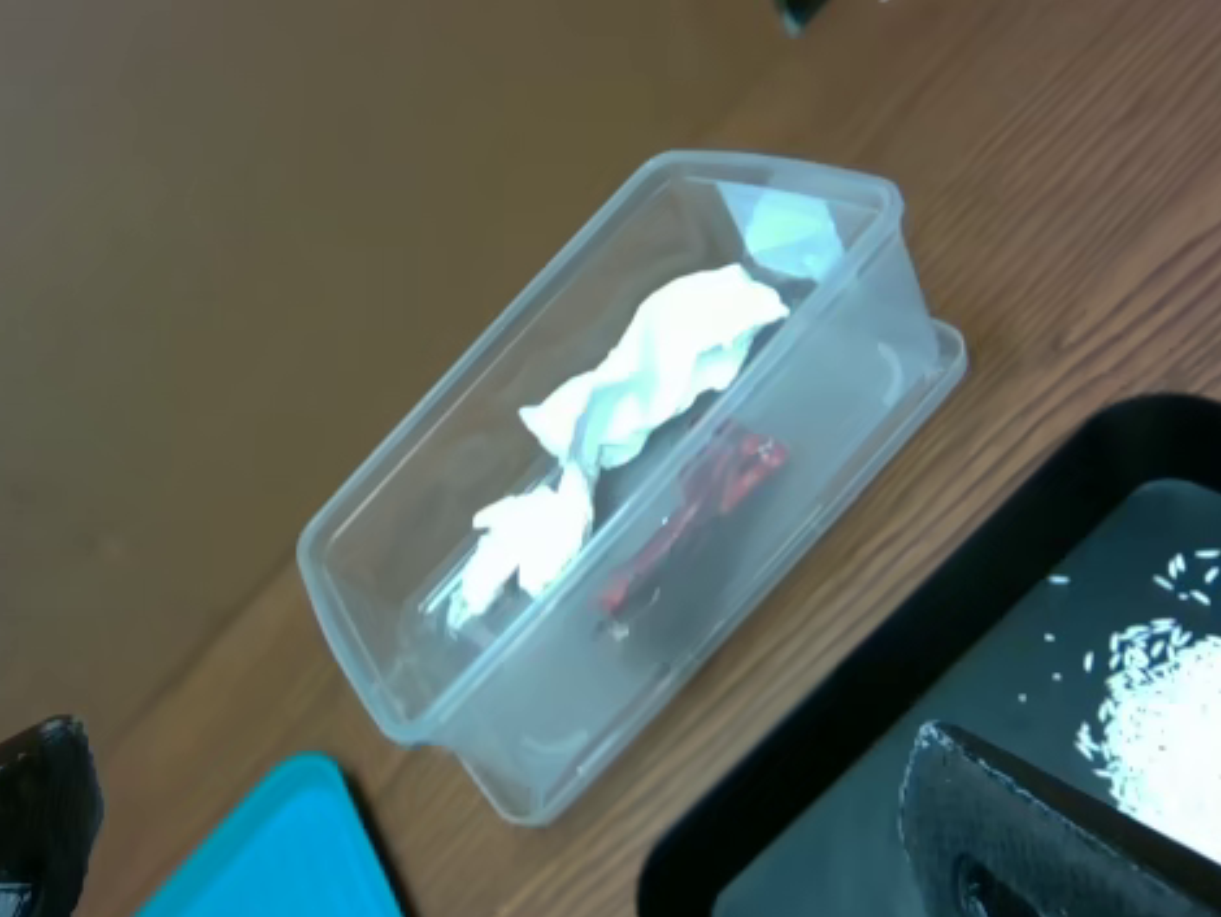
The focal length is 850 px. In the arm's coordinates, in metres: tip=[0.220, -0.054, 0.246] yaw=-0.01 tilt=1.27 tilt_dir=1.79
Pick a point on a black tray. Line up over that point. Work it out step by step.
Black tray: pixel (1165, 437)
Where the gripper would land: below the picture
Offset right in the picture ≈ 0.123 m
Offset up in the picture ≈ 0.176 m
Picture right, in the arm's axes = (cos(yaw), sin(yaw)) = (cos(-0.01), sin(-0.01)) = (1.000, -0.010)
Picture up, in the arm's axes = (-sin(yaw), cos(yaw)) = (0.010, 1.000)
Move = offset right · picture right + offset up · picture up = 0.123 · (1.000, -0.010) + 0.176 · (0.010, 1.000) = (0.125, 0.175) m
Goal = tip + move = (0.220, -0.054) + (0.125, 0.175) = (0.345, 0.121) m
Distance to move = √(0.125² + 0.175²) = 0.215 m
Lined up before moving (within 0.02 m)? 0.215 ≥ 0.02, so no
